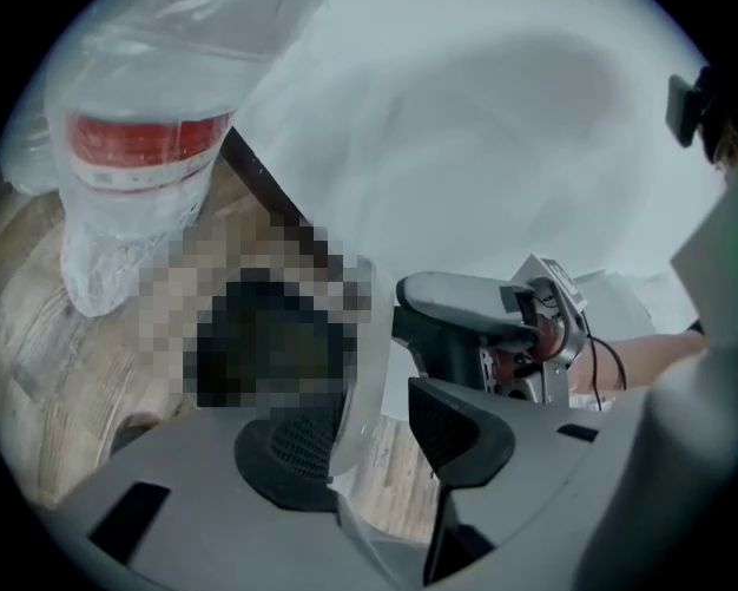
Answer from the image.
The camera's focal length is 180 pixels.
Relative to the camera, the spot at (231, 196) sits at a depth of 0.33 m.
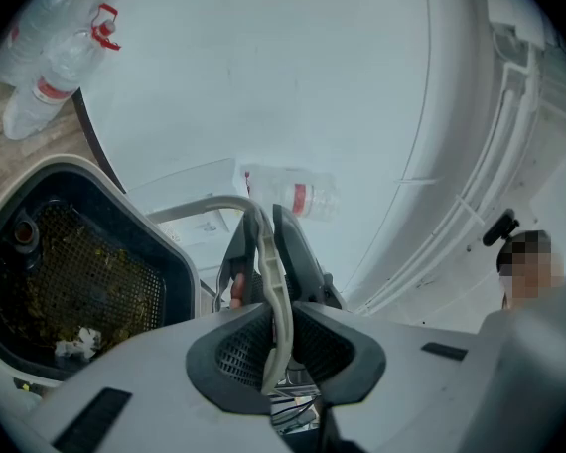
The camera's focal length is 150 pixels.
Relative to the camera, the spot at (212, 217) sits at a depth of 0.65 m.
